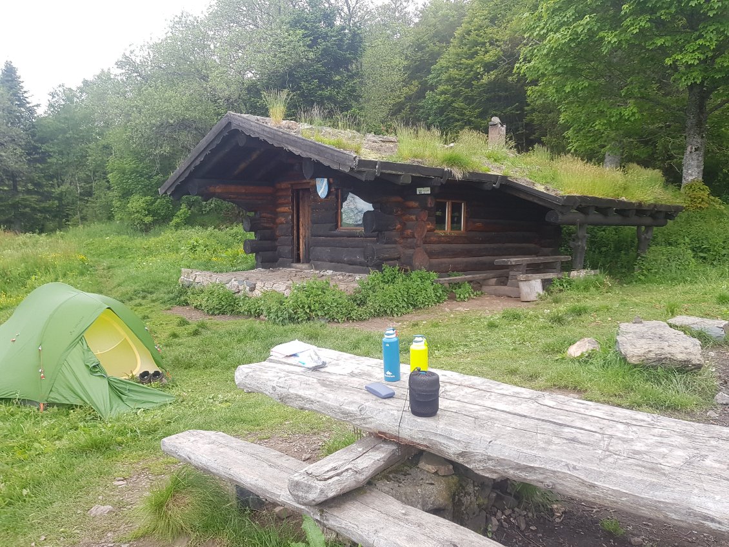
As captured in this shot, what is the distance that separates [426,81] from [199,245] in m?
17.9

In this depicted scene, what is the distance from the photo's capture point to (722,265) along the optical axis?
1136cm

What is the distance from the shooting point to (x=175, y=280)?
512 inches

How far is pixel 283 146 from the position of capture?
8.84 metres

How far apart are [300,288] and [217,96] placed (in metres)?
20.3

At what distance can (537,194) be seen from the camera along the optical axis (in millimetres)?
10109

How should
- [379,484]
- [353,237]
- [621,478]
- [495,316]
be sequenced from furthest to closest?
[353,237] > [495,316] > [379,484] > [621,478]

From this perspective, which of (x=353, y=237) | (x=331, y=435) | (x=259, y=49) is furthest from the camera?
(x=259, y=49)

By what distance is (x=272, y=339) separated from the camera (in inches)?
290

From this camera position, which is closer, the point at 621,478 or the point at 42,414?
the point at 621,478

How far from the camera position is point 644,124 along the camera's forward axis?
1598 cm

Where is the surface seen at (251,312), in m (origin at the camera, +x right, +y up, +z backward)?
(-2.17, -0.76, -9.57)

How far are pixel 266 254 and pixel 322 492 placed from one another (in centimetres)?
1116

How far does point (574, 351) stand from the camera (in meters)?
5.63

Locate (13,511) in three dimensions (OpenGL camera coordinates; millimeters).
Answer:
(-2281, -1545, -3227)

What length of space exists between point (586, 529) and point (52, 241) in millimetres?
20770

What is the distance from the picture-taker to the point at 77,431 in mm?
4359

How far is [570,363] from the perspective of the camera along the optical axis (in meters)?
5.36

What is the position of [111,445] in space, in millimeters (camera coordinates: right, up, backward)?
(-2104, -1426, -4121)

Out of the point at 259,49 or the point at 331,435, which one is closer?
the point at 331,435

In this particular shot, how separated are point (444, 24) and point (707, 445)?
32.3 m

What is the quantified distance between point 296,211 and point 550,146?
1445 centimetres

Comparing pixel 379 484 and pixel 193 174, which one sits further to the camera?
pixel 193 174
